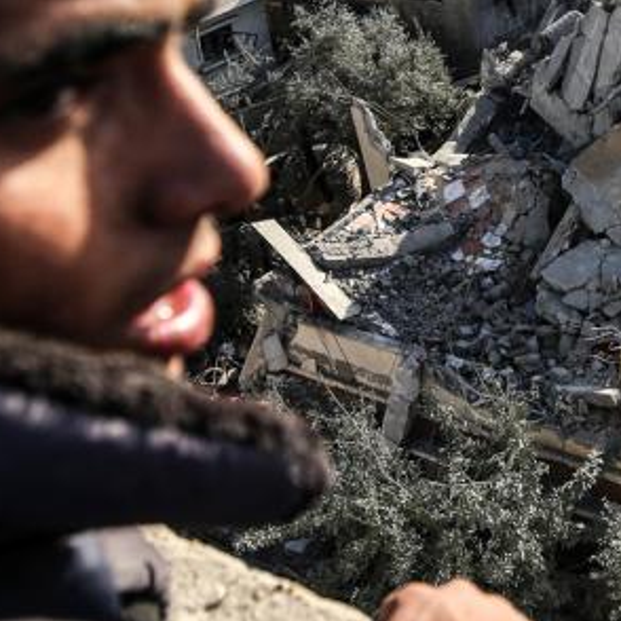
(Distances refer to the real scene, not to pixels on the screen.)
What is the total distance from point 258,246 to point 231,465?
39.7ft

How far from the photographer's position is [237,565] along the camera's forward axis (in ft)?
8.10

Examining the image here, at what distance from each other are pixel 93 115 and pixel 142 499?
0.34 meters

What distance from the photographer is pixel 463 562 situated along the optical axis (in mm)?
8396

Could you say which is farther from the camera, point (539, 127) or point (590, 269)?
point (539, 127)

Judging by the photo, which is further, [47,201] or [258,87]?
[258,87]

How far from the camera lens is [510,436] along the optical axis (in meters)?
8.93

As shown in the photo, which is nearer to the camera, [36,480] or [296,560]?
[36,480]

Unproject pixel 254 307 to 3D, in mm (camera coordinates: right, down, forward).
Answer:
(-637, -68, 12623)

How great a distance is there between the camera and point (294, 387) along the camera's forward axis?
10966 mm

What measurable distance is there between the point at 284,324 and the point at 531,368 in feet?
8.63

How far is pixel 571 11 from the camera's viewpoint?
11.8 metres

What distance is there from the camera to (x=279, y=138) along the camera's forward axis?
15.3m

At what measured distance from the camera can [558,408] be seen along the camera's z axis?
9238 millimetres

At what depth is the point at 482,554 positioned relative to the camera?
8.41 m

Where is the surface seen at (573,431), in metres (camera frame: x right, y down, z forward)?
(2.35, 1.09, 9.18)

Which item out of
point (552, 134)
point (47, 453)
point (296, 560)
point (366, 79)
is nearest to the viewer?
point (47, 453)

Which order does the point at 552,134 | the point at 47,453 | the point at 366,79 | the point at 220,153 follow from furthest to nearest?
the point at 366,79
the point at 552,134
the point at 220,153
the point at 47,453

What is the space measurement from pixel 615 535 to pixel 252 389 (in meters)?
4.24

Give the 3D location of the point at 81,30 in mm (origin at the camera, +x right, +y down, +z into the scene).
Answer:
(-195, -241, 893)

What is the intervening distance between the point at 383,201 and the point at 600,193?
105 inches

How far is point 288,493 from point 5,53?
0.47 metres

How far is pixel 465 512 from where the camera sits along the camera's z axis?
848 cm
